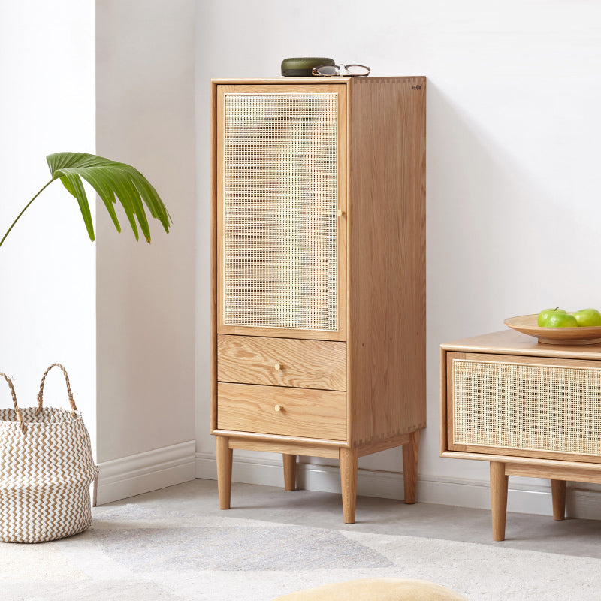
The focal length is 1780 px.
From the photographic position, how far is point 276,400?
5.55 metres

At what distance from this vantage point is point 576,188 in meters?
5.49

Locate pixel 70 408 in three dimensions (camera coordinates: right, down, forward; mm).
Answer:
(-780, 365, 6034)

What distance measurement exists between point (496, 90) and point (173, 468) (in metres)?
1.88

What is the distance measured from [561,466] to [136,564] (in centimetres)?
117

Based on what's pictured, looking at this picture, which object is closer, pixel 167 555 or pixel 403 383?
pixel 167 555

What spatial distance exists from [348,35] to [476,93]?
0.60 meters

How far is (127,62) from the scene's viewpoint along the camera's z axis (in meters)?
6.07

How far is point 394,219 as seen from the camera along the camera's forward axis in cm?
567

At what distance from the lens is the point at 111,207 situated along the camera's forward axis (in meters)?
4.84

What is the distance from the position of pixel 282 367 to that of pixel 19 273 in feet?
3.76

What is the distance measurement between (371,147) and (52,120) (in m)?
1.18

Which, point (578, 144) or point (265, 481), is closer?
point (578, 144)

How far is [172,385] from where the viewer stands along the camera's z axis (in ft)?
21.4

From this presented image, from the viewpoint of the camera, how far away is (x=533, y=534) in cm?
525

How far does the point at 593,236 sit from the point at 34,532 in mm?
1903

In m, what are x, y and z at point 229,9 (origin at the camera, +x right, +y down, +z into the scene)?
(-0.26, -1.06, 6.51)

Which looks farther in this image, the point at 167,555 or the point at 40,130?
the point at 40,130

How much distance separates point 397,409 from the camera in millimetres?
5717

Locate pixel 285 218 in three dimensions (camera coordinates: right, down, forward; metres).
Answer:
(-0.05, -0.25, 5.46)

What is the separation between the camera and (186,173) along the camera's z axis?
6.62m
